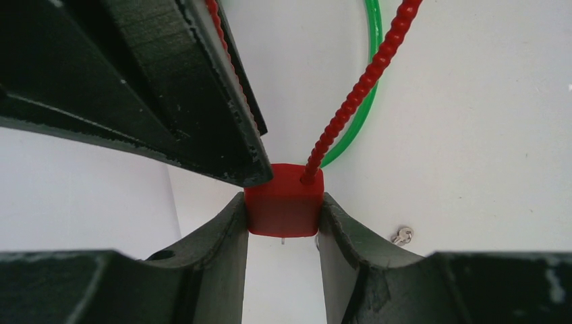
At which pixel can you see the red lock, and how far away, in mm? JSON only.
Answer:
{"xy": [283, 211], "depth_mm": 122}

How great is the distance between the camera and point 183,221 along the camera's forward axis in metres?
0.663

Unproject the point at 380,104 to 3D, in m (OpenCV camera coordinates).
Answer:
(0.096, -0.061, 0.301)

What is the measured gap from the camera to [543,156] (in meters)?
0.229

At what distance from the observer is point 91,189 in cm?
54.3

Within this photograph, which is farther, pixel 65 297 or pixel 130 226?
pixel 130 226

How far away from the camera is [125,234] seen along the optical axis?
59.8 centimetres

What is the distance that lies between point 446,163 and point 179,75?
270 millimetres

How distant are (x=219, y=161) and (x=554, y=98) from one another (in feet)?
0.846

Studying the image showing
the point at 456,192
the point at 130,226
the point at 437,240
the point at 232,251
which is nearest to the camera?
the point at 232,251

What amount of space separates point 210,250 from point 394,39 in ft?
0.256

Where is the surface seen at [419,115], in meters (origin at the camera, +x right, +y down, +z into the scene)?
(0.128, -0.046, 0.280)

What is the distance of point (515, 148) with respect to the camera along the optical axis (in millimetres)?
238

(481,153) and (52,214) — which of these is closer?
(481,153)

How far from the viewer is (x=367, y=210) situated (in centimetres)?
34.5

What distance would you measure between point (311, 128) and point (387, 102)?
0.101 meters

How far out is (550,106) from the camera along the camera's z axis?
0.219m

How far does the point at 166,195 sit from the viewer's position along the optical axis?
25.92 inches
